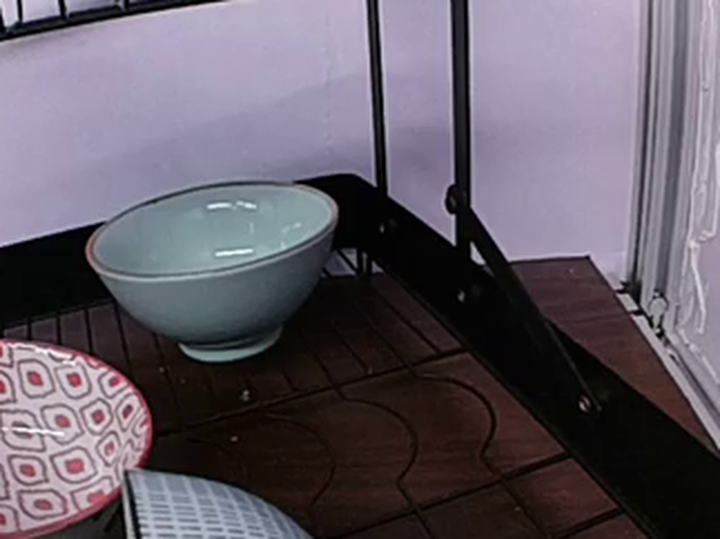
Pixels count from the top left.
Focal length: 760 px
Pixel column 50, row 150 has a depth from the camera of 46.2 cm.
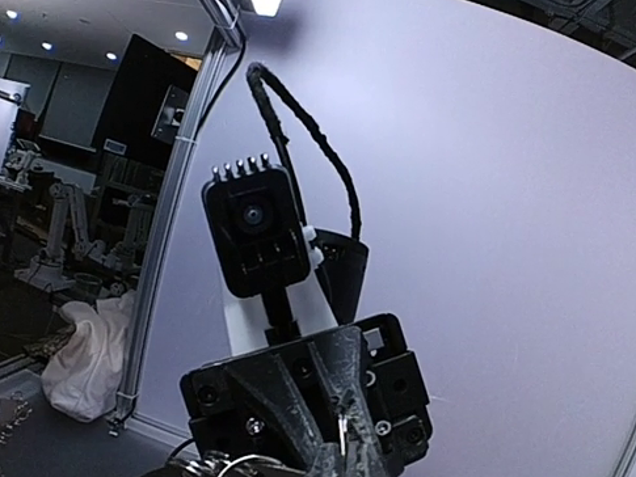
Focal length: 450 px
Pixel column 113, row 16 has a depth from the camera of 383.4 cm.
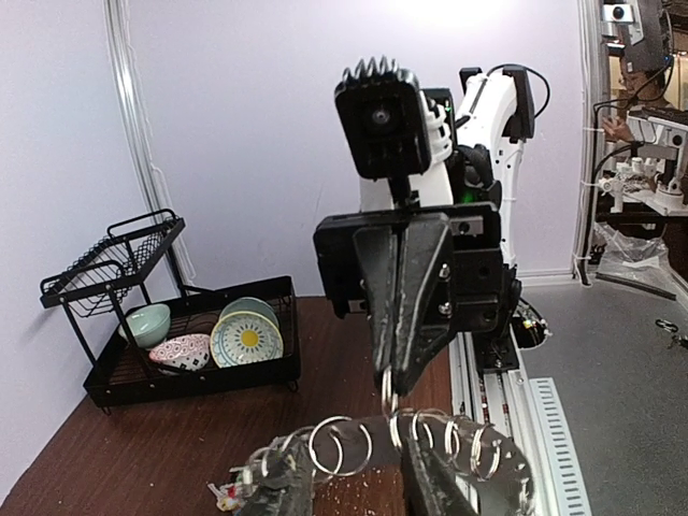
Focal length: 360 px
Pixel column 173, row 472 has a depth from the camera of 41.9 cm.
